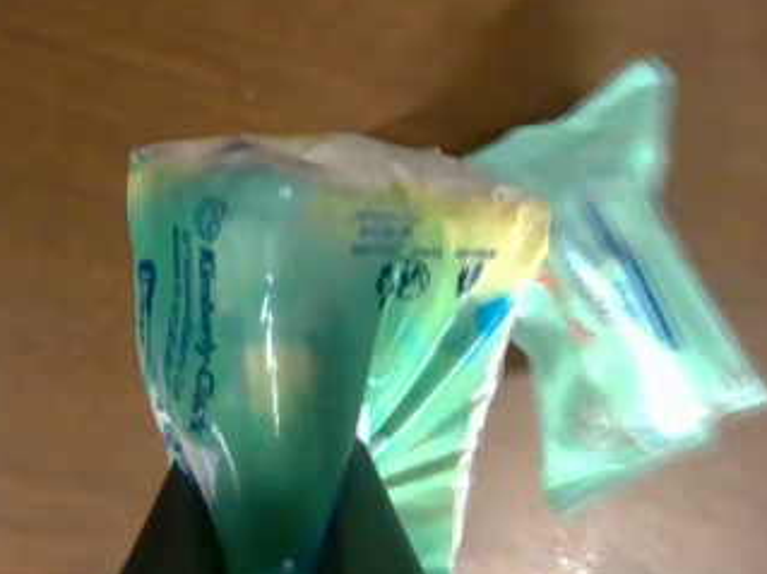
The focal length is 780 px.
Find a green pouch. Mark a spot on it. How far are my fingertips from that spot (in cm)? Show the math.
Where the fingertips would meet: at (274, 489), depth: about 9.5 cm
Green pouch: at (645, 375), depth: about 24.6 cm
Forward = object depth - fingertip depth = 24.6 - 9.5 = 15.1 cm
Right of the fingertips: about 11.6 cm
Down from the fingertips: about 1.8 cm
Straight-line distance = sqrt(forward^2 + right^2 + down^2) = sqrt(15.1^2 + 11.6^2 + 1.8^2) = 19.1 cm
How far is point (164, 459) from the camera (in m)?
0.28
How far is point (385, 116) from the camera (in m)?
0.26
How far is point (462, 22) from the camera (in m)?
0.26
